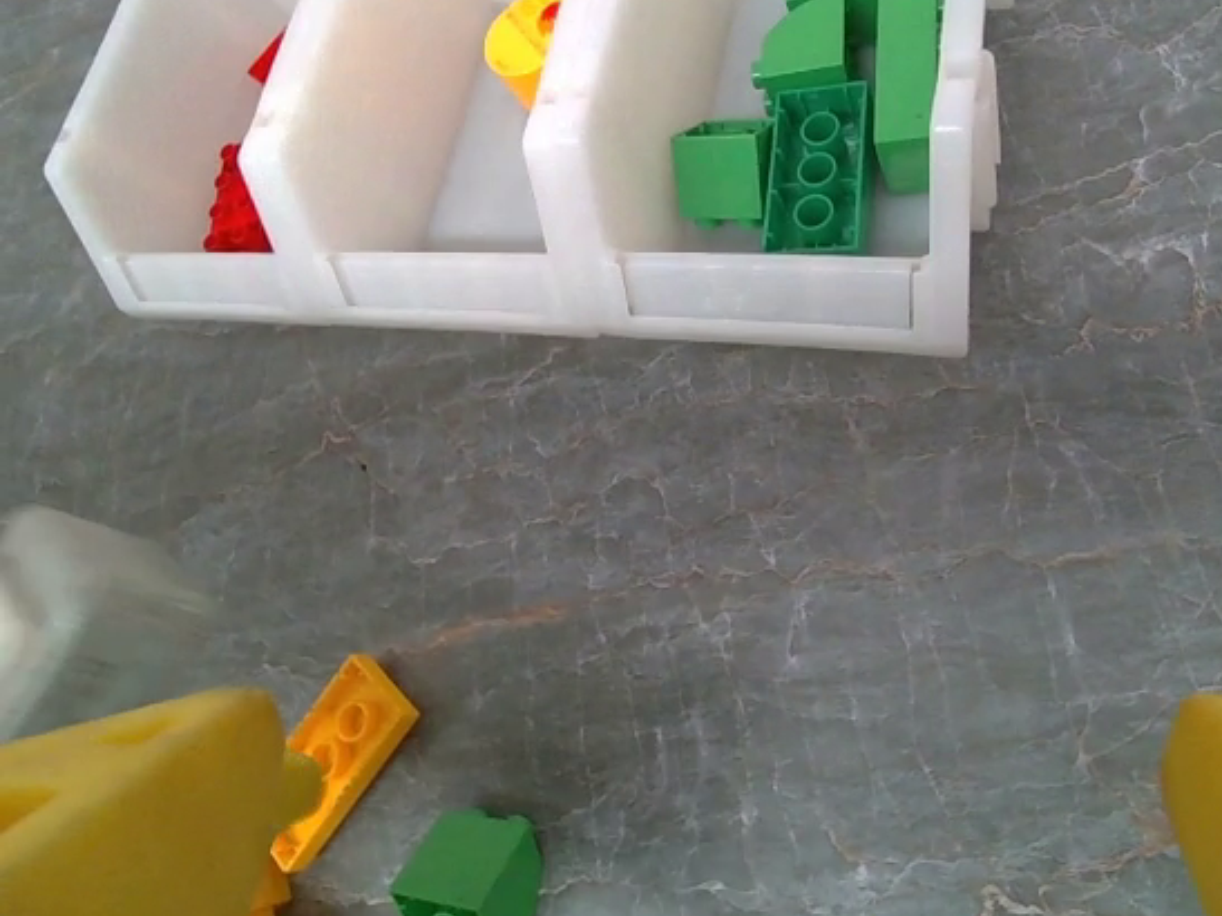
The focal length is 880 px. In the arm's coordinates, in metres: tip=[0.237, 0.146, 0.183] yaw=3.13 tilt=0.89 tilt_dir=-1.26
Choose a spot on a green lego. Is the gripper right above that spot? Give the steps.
Green lego: pixel (474, 872)
Where the gripper would land: (949, 742)
Gap right in the image ≈ -0.134 m
Gap up in the image ≈ -0.036 m
Image right, in the arm's axes = (cos(yaw), sin(yaw)) = (cos(3.13), sin(3.13)) = (-1.000, 0.012)
Image up, in the arm's axes = (-sin(yaw), cos(yaw)) = (-0.012, -1.000)
Move = gap right · image right + gap up · image up = -0.134 · (-1.000, 0.012) + (-0.036) · (-0.012, -1.000) = (0.134, 0.034) m
Goal = tip + move = (0.237, 0.146) + (0.134, 0.034) = (0.371, 0.180) m
Distance to move = √(0.134² + 0.034²) = 0.138 m
Lined up (within 0.02 m)? 0.138 ≥ 0.02, so no
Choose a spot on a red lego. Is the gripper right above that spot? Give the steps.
Red lego: pixel (235, 229)
Where the gripper would land: (949, 742)
Gap right in the image ≈ -0.284 m
Gap up in the image ≈ 0.211 m
Image right, in the arm's axes = (cos(yaw), sin(yaw)) = (cos(3.13), sin(3.13)) = (-1.000, 0.012)
Image up, in the arm's axes = (-sin(yaw), cos(yaw)) = (-0.012, -1.000)
Move = gap right · image right + gap up · image up = -0.284 · (-1.000, 0.012) + 0.211 · (-0.012, -1.000) = (0.281, -0.214) m
Goal = tip + move = (0.237, 0.146) + (0.281, -0.214) = (0.518, -0.068) m
Distance to move = √(0.281² + (-0.214)²) = 0.353 m
Lined up (within 0.02 m)? 0.353 ≥ 0.02, so no
